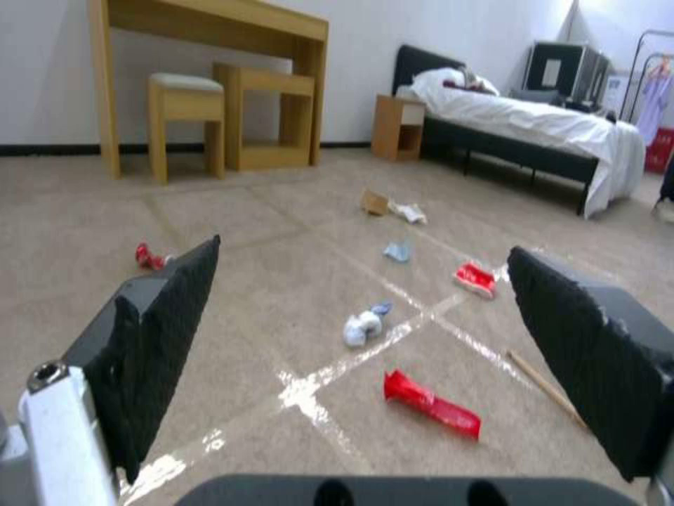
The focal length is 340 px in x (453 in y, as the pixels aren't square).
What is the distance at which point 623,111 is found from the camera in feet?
15.288

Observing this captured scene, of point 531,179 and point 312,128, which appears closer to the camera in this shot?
point 312,128

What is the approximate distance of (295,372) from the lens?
33.32 inches

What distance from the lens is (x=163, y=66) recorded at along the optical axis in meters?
2.156

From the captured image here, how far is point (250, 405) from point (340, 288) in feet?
1.736

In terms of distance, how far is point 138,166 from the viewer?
197.3 cm

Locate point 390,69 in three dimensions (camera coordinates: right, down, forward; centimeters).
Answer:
(54.2, -140.0, 354.1)

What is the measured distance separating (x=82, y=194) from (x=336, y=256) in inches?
46.99

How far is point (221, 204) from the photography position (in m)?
1.701

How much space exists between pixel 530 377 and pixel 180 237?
4.177 feet

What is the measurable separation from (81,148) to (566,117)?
3.288 meters

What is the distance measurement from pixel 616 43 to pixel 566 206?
508.9 cm

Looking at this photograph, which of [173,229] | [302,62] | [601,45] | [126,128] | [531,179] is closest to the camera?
[173,229]

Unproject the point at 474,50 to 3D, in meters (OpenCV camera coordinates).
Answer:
(1.814, -1.990, 4.529)

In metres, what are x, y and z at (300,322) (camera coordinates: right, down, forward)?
(-0.111, 0.162, 1.016)

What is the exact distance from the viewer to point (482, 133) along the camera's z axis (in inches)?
118.79

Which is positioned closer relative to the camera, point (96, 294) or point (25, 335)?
point (25, 335)

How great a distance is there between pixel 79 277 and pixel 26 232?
39.1 centimetres

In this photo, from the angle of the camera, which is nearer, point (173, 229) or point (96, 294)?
point (96, 294)

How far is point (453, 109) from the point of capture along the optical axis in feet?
10.470

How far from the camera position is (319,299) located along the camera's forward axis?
113.0 centimetres

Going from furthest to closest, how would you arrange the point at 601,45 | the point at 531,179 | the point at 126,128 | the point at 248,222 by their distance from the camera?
the point at 601,45
the point at 531,179
the point at 126,128
the point at 248,222

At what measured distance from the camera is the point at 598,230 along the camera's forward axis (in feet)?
7.562
